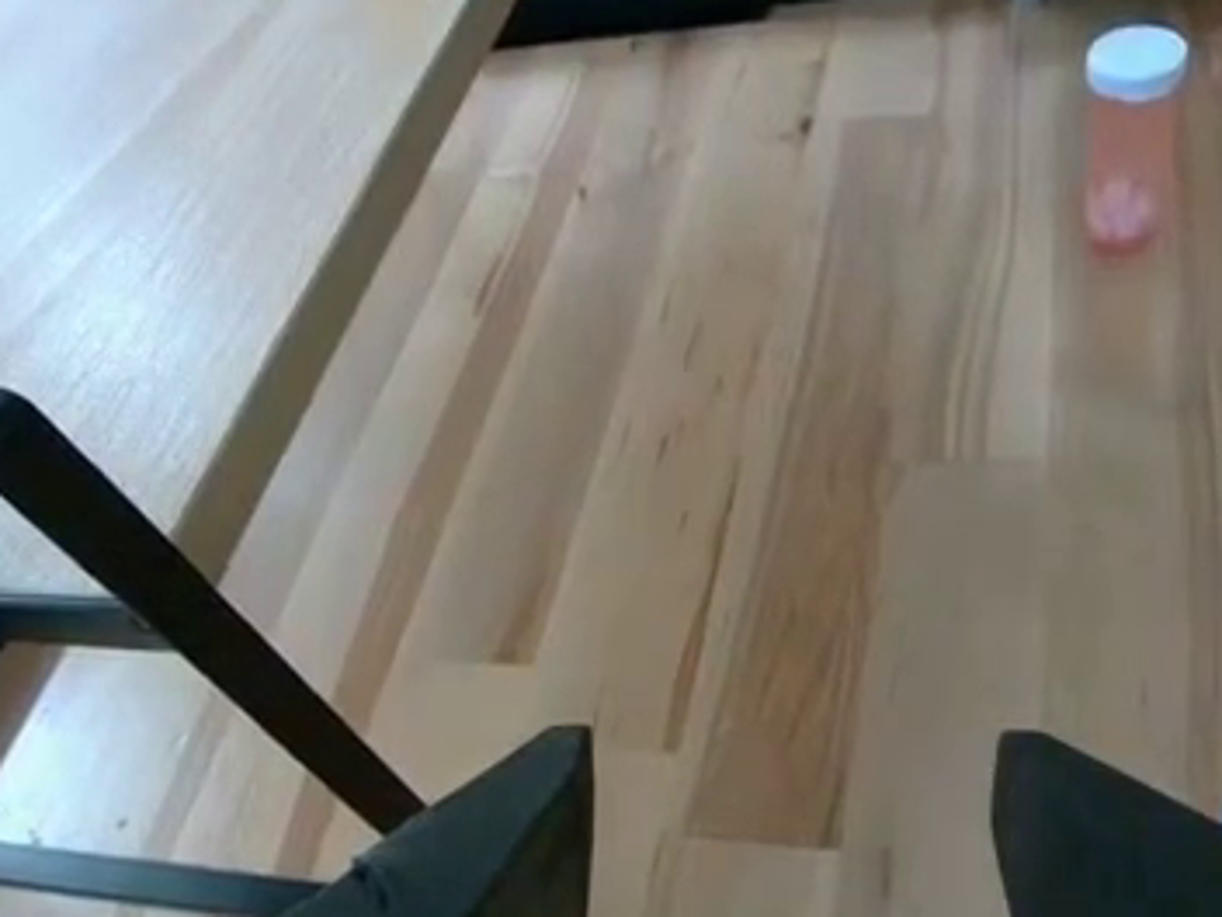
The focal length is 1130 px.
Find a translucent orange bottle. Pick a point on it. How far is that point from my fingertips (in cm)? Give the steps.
Where the fingertips would meet: pixel (816, 786), depth ≈ 11.0 cm
Translucent orange bottle: pixel (1140, 57), depth ≈ 30.9 cm
Ahead = object depth - fingertip depth = 30.9 - 11.0 = 19.9 cm
Right of the fingertips ≈ 10.8 cm
Down from the fingertips ≈ -16.6 cm
Straight-line distance = √(ahead² + right² + down²) = √(19.9² + 10.8² + (-16.6)²) = 28.1 cm
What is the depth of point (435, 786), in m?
0.292
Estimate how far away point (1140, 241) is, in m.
0.349
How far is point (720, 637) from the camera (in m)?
0.300
